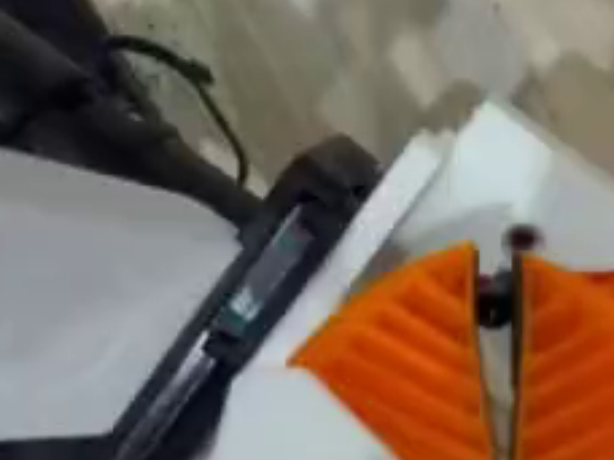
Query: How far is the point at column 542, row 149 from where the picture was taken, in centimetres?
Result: The point at column 542, row 149 sits about 21.9 cm away.
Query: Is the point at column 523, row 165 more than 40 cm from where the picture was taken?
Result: no
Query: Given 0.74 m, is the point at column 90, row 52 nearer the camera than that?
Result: yes
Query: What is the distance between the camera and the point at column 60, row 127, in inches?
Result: Looks like 9.6 in.
